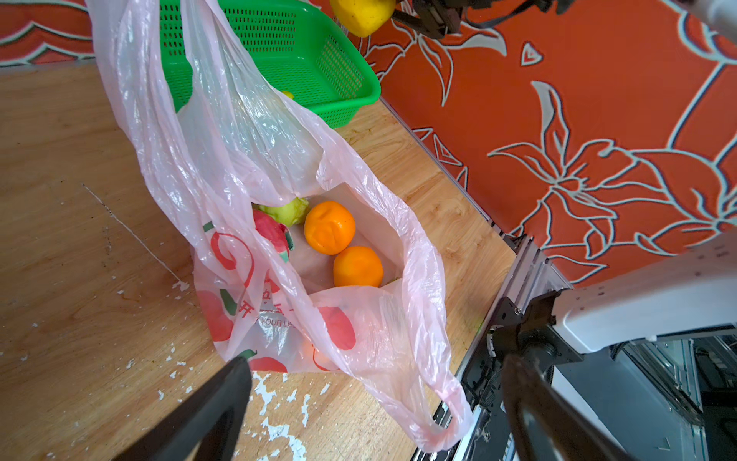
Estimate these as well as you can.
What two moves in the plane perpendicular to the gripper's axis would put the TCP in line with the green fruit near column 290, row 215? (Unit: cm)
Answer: Left 12 cm, then down 7 cm
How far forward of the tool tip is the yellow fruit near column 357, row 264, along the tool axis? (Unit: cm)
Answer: Approx. 25 cm
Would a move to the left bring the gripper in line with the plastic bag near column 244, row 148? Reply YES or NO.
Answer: YES
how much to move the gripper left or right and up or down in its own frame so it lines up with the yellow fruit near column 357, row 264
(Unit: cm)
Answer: Left 2 cm, then down 13 cm
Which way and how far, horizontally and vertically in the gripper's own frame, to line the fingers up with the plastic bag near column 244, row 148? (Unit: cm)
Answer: Left 13 cm, then up 3 cm
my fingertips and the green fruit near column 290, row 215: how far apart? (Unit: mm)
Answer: Approx. 310 mm
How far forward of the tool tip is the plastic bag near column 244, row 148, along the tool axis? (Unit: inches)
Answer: Approx. 8 in
